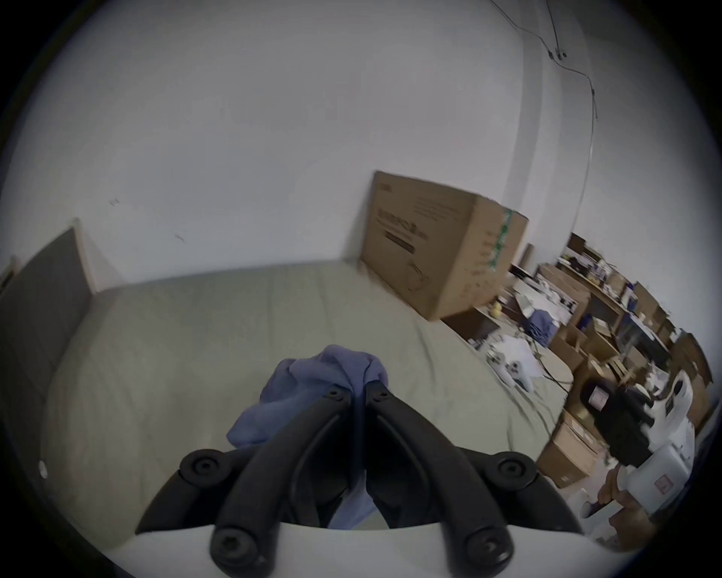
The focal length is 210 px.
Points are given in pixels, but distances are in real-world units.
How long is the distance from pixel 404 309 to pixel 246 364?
0.599 metres

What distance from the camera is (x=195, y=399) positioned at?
1.144 feet

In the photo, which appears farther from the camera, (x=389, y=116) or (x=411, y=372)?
(x=389, y=116)

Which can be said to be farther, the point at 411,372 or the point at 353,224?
the point at 353,224

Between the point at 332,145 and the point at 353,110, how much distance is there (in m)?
0.202

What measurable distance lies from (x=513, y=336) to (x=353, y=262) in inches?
34.94

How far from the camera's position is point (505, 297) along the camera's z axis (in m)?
1.024

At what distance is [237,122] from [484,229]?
1.017 meters

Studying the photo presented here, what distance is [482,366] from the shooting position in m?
0.614

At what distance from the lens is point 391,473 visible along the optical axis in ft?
0.213

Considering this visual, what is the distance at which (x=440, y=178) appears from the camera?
1189 millimetres

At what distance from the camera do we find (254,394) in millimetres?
412

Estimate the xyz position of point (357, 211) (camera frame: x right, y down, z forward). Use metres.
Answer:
(-0.020, -0.410, 1.073)

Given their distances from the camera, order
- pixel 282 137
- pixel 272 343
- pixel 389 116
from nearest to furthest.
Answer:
pixel 272 343 < pixel 282 137 < pixel 389 116

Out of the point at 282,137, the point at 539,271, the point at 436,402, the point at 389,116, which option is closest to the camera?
the point at 436,402

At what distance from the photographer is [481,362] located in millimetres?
630

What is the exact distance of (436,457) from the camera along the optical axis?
0.049 m

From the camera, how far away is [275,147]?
0.715m

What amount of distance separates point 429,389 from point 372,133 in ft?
3.569

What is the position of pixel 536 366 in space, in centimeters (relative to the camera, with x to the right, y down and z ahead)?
(68.8, 30.1, 61.8)

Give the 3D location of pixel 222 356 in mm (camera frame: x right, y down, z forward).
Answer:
(-370, 178, 474)

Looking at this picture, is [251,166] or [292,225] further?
[292,225]

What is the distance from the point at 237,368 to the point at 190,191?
28.70 inches
